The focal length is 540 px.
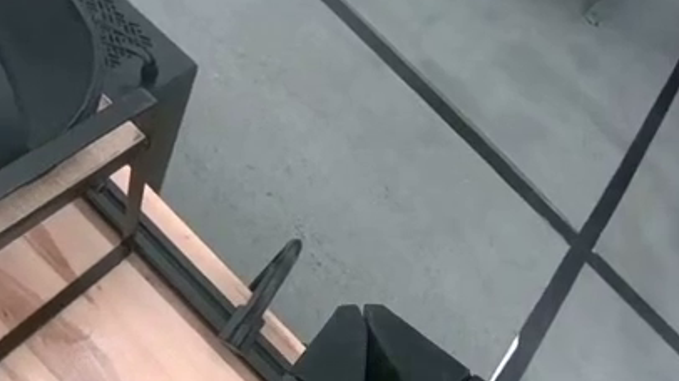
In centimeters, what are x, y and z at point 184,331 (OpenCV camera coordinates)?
(-11.2, 10.2, 38.2)

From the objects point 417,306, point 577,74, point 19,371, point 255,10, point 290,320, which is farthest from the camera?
point 577,74

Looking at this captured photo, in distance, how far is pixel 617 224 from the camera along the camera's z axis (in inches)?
79.23

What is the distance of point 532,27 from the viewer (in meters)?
2.383

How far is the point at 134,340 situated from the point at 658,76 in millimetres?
2846

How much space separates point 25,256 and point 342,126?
1369 mm

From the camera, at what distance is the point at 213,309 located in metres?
0.390

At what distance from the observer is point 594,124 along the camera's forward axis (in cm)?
223.6

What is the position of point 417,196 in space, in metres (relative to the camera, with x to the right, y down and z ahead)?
(0.234, 0.021, 1.682)

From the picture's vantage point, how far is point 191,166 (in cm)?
141.6

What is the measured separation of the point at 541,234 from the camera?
1824 millimetres

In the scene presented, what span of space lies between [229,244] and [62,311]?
100.5cm

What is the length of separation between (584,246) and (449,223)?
54.7 centimetres

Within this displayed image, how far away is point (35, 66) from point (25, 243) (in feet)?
0.556

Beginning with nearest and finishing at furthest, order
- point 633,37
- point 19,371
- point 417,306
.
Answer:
point 19,371, point 417,306, point 633,37

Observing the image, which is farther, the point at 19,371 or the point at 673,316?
the point at 673,316

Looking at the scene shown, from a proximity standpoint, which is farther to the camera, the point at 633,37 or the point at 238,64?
the point at 633,37

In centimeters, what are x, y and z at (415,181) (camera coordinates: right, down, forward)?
(23.2, -2.5, 170.5)

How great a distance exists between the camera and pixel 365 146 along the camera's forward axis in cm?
169.1

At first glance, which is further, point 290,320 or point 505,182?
point 505,182

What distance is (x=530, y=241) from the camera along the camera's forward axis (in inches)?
70.44

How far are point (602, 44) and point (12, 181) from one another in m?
2.761

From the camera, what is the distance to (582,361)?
1645 millimetres
